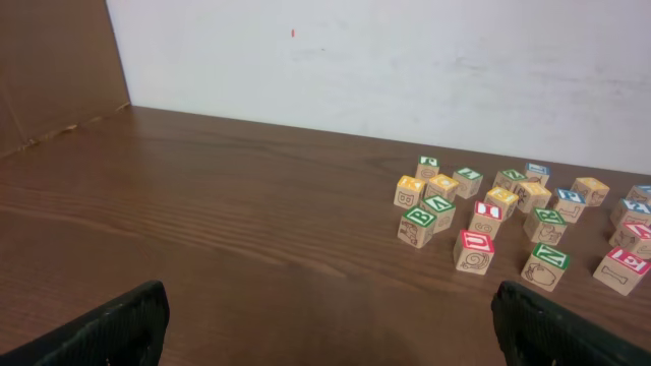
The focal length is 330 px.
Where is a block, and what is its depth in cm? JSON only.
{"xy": [623, 268], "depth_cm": 31.7}
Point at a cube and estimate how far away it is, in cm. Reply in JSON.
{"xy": [547, 262], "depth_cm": 31.2}
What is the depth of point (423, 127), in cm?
59.5
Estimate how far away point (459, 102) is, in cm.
56.1
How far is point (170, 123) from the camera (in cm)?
62.2
